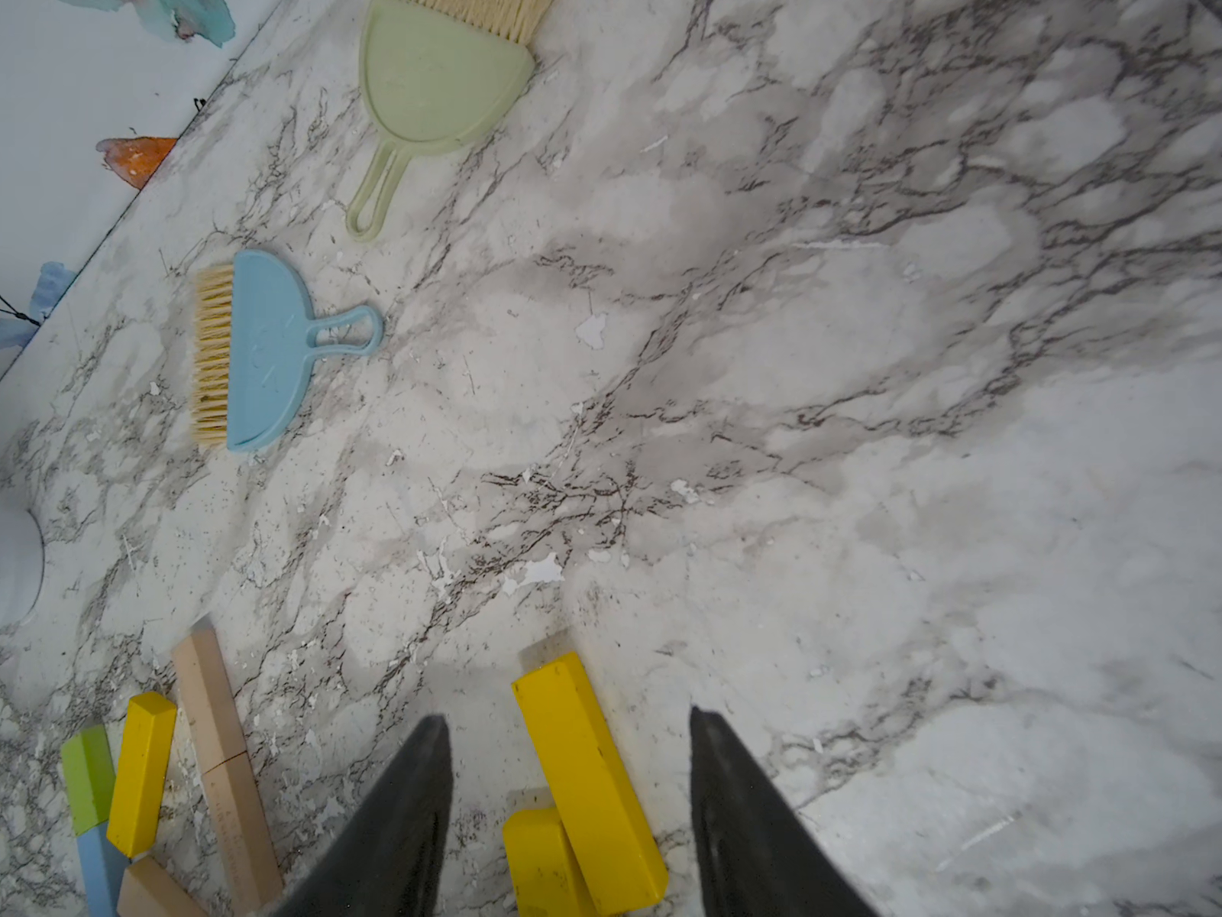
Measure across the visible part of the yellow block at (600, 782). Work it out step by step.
Actual size ≈ 3.3 cm
Opposite edges: (554, 802), (626, 772)
Apparent size = √((626 − 554)² + (802 − 772)²) = 78 px
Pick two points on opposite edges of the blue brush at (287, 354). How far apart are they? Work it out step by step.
Actual size ≈ 9.3 cm
Opposite edges: (284, 429), (292, 269)
Apparent size = √((292 − 284)² + (429 − 269)²) = 160 px
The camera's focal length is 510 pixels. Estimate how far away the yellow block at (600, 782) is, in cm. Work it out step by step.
Distance = focal length × actual size / apparent size = 510 × 3.3 / 78 = 21.6 cm
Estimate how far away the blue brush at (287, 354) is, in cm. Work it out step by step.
Distance = focal length × actual size / apparent size = 510 × 9.3 / 160 = 29.6 cm
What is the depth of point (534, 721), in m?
0.22
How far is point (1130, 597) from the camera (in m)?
0.16
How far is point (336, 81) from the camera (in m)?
0.32
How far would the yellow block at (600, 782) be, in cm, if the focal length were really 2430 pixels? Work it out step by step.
Distance = focal length × actual size / apparent size = 2430 × 3.3 / 78 = 102.8 cm
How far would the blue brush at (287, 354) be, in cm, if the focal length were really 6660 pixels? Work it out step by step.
Distance = focal length × actual size / apparent size = 6660 × 9.3 / 160 = 387.1 cm
